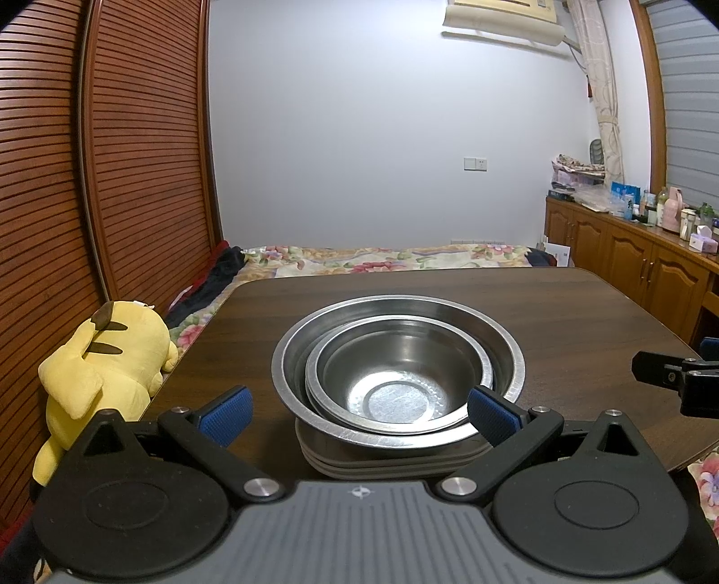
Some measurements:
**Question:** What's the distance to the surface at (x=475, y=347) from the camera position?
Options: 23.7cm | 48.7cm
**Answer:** 23.7cm

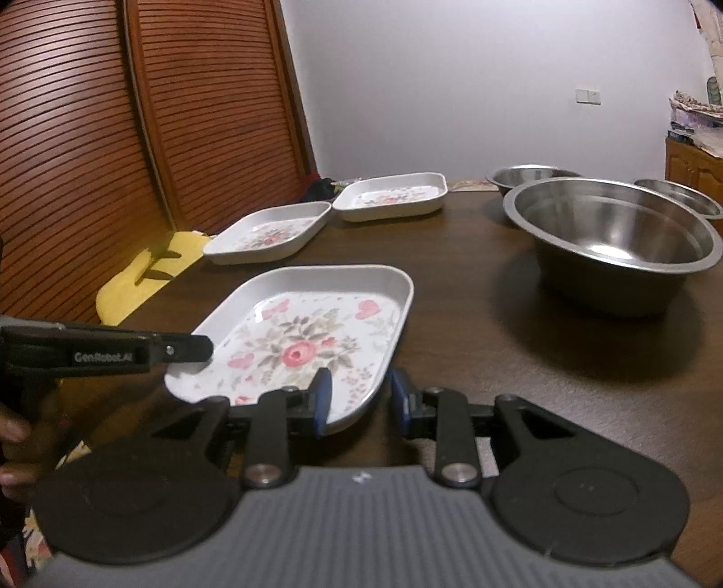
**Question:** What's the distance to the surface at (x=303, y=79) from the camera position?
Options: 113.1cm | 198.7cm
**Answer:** 198.7cm

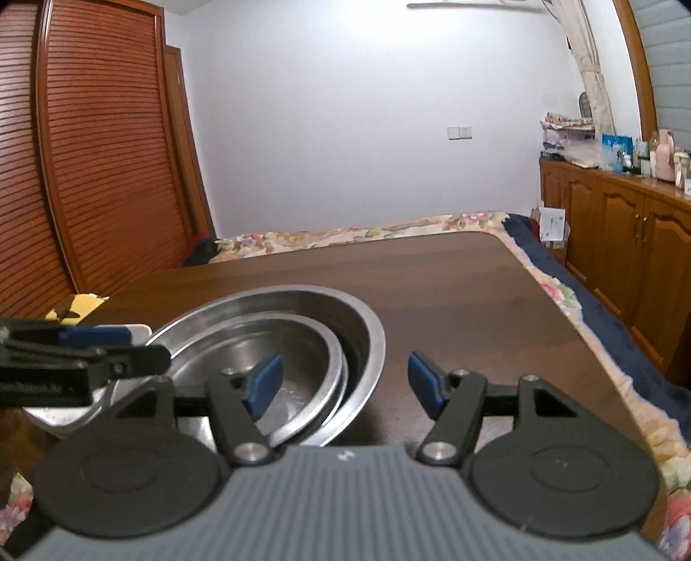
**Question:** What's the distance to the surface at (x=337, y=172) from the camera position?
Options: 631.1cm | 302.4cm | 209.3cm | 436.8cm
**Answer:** 209.3cm

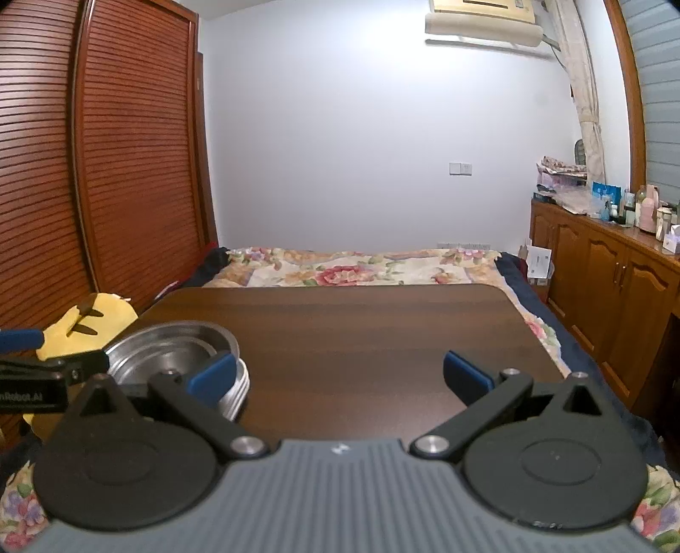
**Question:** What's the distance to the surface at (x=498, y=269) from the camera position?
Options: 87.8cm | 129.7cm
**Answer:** 129.7cm

